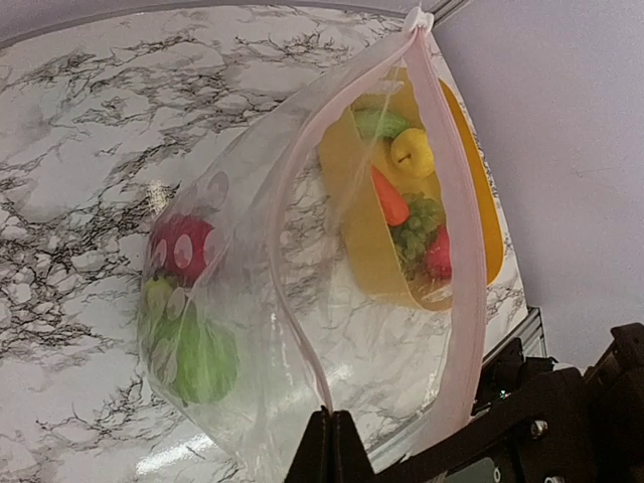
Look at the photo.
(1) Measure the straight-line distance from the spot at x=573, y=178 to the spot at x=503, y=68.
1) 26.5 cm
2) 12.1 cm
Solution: 1) 26.5 cm
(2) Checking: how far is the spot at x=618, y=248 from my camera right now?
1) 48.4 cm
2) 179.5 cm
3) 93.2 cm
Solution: 1) 48.4 cm
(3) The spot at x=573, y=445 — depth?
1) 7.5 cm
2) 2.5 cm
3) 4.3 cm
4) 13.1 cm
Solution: 1) 7.5 cm
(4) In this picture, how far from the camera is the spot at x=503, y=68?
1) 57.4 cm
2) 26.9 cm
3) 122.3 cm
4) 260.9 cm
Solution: 1) 57.4 cm
